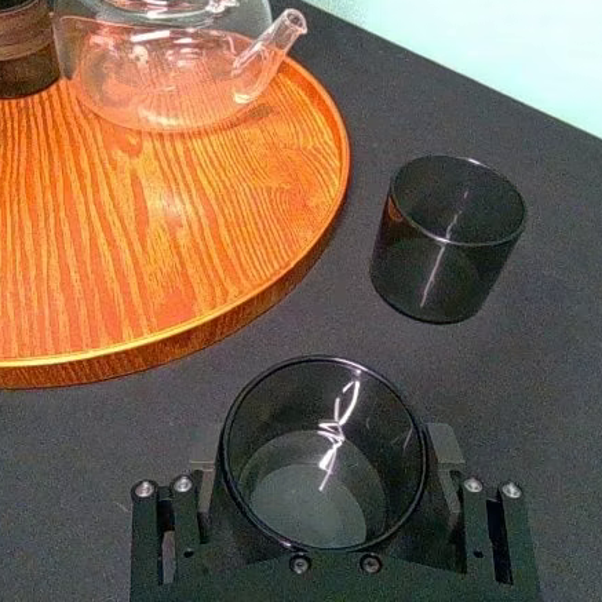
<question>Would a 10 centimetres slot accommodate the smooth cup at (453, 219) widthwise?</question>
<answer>Yep.</answer>
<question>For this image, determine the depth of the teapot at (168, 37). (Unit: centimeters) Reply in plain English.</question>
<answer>Maybe 31.2 centimetres.</answer>
